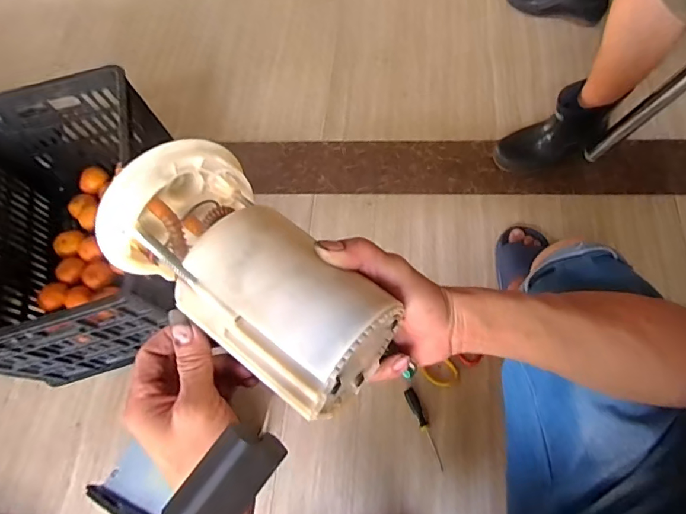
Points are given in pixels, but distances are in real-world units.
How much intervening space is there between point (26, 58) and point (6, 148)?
21.60 inches

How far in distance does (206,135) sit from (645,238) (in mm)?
1015

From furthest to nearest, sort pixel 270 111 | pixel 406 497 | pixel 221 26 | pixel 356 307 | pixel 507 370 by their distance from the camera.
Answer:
pixel 221 26 → pixel 270 111 → pixel 406 497 → pixel 507 370 → pixel 356 307

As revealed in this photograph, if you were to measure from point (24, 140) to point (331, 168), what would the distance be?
611 mm

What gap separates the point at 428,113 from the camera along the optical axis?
3.541ft

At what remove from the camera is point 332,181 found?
104.0 centimetres

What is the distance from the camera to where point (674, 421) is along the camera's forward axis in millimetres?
361

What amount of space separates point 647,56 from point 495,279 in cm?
47.1

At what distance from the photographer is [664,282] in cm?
80.9

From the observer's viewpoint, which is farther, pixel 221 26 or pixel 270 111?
pixel 221 26

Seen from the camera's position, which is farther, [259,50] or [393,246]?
[259,50]

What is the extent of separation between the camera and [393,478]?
77.2cm

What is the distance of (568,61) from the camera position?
41.41 inches

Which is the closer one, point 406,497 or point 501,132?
point 406,497

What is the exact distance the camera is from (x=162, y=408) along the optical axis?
13.26 inches

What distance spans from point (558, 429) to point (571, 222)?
1.982ft

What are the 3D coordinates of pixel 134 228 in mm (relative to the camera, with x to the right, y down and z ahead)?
(-140, -20, 335)

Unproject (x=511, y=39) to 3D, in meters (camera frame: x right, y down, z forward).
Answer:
(0.442, -0.569, 1.119)

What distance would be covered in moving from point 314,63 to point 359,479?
988 millimetres

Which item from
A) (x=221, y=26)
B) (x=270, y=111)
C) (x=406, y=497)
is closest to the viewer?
(x=406, y=497)

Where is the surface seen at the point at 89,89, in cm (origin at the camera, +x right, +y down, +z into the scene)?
(-45.8, -30.9, 90.1)

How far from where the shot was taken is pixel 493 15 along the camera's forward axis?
115.0 centimetres

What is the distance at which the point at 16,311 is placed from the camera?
93.5 centimetres
